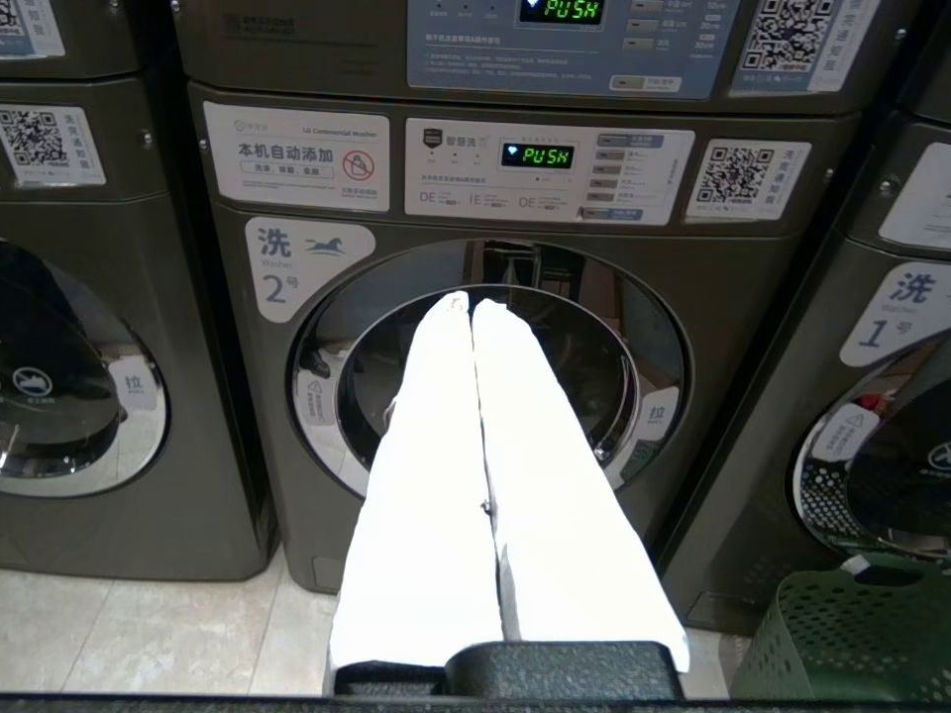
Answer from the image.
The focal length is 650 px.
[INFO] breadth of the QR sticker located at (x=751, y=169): 103 millimetres
